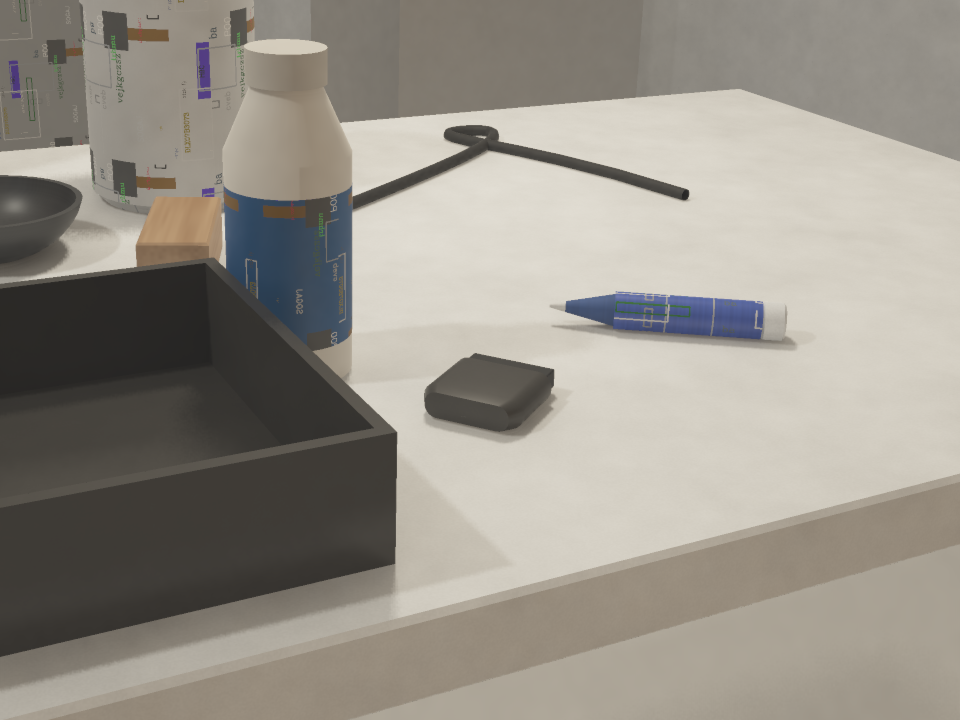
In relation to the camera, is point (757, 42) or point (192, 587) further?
point (757, 42)

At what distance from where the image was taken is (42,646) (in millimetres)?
382

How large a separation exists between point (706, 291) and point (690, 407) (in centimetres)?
13.3

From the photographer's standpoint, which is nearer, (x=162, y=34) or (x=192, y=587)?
(x=192, y=587)

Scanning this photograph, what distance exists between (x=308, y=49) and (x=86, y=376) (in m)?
0.15

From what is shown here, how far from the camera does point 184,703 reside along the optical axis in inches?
14.75

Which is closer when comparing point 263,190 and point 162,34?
point 263,190

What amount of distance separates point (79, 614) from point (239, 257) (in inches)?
7.13

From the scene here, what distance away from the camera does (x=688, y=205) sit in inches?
31.14

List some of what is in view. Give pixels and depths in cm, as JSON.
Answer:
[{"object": "plug", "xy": [489, 392], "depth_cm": 51.7}]

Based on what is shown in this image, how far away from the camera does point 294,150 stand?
20.08 inches

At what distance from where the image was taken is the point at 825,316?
0.64 metres

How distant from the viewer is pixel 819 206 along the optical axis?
0.80 m

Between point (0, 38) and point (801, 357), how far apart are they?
2.44 m

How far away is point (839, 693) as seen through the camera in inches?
63.51

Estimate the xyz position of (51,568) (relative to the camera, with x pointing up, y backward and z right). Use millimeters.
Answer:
(-55, -375, -113)

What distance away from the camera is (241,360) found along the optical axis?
51.9 cm

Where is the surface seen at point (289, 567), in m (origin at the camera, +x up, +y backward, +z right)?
(-0.060, -0.410, -0.055)
